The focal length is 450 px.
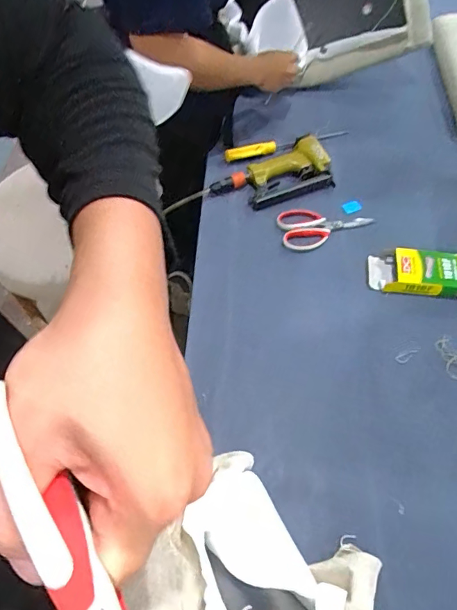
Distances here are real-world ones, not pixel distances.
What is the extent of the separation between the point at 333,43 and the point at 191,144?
1.327 feet

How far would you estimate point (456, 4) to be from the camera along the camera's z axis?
1464mm

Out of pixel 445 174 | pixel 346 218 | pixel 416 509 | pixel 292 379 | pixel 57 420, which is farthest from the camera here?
pixel 445 174

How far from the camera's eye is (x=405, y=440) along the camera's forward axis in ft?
2.192

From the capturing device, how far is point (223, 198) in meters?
0.951

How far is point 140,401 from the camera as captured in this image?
18.1cm

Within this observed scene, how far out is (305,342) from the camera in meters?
0.766

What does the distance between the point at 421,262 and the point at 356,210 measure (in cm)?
18.5

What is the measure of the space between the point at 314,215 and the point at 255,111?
0.349m

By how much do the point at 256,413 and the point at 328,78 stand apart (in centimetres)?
89.2

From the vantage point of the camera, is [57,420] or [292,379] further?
[292,379]

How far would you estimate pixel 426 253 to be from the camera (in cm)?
81.2

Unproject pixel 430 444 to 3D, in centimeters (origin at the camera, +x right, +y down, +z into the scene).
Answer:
(29.6, 20.5, 66.3)

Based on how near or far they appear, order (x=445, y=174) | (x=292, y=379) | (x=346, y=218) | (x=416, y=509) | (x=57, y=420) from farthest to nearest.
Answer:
(x=445, y=174), (x=346, y=218), (x=292, y=379), (x=416, y=509), (x=57, y=420)

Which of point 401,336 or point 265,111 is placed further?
point 265,111

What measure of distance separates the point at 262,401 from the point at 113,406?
55.1 cm

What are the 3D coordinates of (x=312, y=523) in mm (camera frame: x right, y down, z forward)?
(114, 294, 610)

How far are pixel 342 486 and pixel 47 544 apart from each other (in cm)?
57.5

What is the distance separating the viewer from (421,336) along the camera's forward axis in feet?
2.507

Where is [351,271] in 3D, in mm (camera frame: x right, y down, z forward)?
(227, -62, 840)

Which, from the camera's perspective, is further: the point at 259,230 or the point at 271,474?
the point at 259,230

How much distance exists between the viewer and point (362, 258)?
2.776 ft

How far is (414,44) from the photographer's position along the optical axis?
1040 mm
